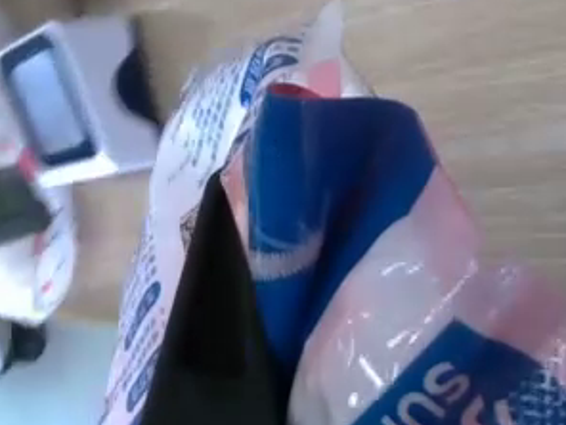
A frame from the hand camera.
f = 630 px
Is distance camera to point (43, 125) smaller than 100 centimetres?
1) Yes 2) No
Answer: 1
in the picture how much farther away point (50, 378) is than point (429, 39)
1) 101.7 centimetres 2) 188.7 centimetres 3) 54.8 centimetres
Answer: 2
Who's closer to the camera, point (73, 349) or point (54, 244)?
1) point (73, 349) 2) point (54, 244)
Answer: 2
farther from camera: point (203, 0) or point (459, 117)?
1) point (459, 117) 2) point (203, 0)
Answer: 2
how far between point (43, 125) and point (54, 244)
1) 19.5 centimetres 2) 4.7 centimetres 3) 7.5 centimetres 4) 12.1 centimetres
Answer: 4
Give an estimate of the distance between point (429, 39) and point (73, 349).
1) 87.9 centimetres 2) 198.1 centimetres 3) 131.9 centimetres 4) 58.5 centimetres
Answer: 2
